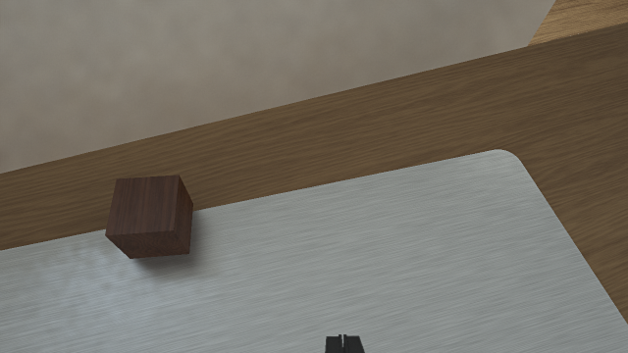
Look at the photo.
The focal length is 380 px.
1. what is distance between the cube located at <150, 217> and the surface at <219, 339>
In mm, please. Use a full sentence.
Measured point to point, the cube located at <150, 217> and the surface at <219, 339> are 85 millimeters apart.
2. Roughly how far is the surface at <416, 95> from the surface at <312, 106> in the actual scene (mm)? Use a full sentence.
The straight-line distance between the surface at <416, 95> and the surface at <312, 106> is 97 millimeters.
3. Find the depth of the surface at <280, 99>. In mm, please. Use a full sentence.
The distance from the camera to the surface at <280, 99> is 635 millimeters.
